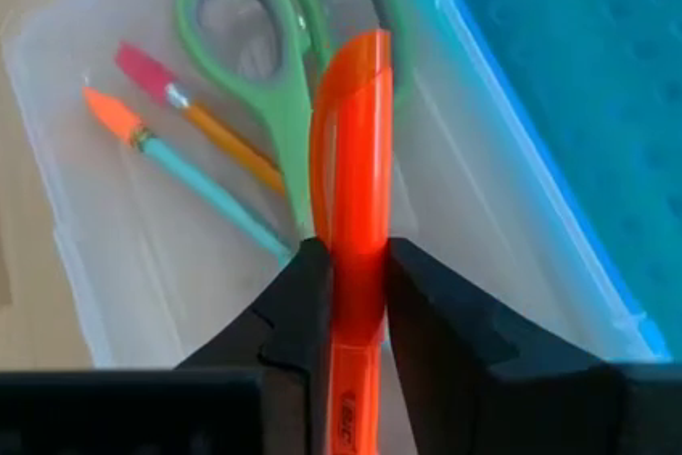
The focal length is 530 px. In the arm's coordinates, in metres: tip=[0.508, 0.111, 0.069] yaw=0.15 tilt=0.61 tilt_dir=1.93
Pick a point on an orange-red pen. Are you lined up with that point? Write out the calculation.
Orange-red pen: at (356, 124)
Spot straight below the gripper: (361, 262)
Gap right in the picture ≈ 0.000 m
Gap up in the picture ≈ 0.023 m
Picture right, in the arm's axes = (cos(yaw), sin(yaw)) = (cos(0.15), sin(0.15)) = (0.989, 0.149)
Picture up, in the arm's axes = (-sin(yaw), cos(yaw)) = (-0.149, 0.989)
Move = gap right * picture right + gap up * picture up = 0.000 * (0.989, 0.149) + 0.023 * (-0.149, 0.989) = (-0.003, 0.023) m
Target = tip + move = (0.508, 0.111) + (-0.003, 0.023) = (0.505, 0.134) m
Distance to move = sqrt((-0.003)^2 + 0.023^2) = 0.023 m
Lined up (within 0.02 m)? 0.023 >= 0.02, so no
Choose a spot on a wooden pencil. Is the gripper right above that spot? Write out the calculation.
Wooden pencil: at (232, 147)
Spot straight below the gripper: (361, 262)
Gap right in the picture ≈ -0.047 m
Gap up in the picture ≈ 0.045 m
Picture right, in the arm's axes = (cos(yaw), sin(yaw)) = (cos(0.15), sin(0.15)) = (0.989, 0.149)
Picture up, in the arm's axes = (-sin(yaw), cos(yaw)) = (-0.149, 0.989)
Move = gap right * picture right + gap up * picture up = -0.047 * (0.989, 0.149) + 0.045 * (-0.149, 0.989) = (-0.053, 0.038) m
Target = tip + move = (0.508, 0.111) + (-0.053, 0.038) = (0.455, 0.149) m
Distance to move = sqrt((-0.053)^2 + 0.038^2) = 0.065 m
Lined up (within 0.02 m)? 0.065 >= 0.02, so no
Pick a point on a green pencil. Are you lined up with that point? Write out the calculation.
Green pencil: at (192, 179)
Spot straight below the gripper: (361, 262)
Gap right in the picture ≈ -0.062 m
Gap up in the picture ≈ 0.035 m
Picture right, in the arm's axes = (cos(yaw), sin(yaw)) = (cos(0.15), sin(0.15)) = (0.989, 0.149)
Picture up, in the arm's axes = (-sin(yaw), cos(yaw)) = (-0.149, 0.989)
Move = gap right * picture right + gap up * picture up = -0.062 * (0.989, 0.149) + 0.035 * (-0.149, 0.989) = (-0.067, 0.025) m
Target = tip + move = (0.508, 0.111) + (-0.067, 0.025) = (0.441, 0.136) m
Distance to move = sqrt((-0.067)^2 + 0.025^2) = 0.072 m
Lined up (within 0.02 m)? 0.072 >= 0.02, so no
